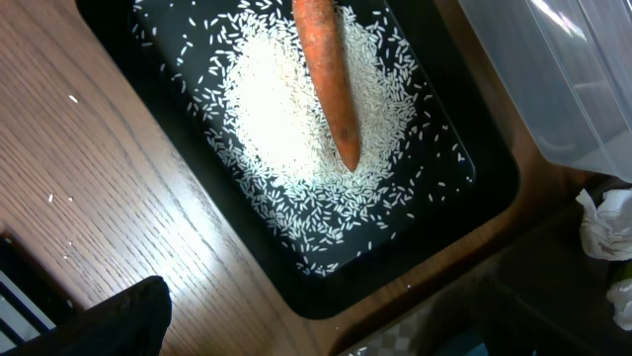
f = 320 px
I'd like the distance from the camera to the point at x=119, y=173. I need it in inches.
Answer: I'd estimate 9.5 inches.
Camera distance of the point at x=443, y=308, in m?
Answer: About 0.275 meters.
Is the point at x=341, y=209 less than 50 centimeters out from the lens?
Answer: Yes
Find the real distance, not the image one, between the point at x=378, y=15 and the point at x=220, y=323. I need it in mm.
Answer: 273 millimeters or so.
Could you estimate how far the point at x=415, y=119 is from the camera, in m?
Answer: The camera is 0.246 meters from the point at x=415, y=119.
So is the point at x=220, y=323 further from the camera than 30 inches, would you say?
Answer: No
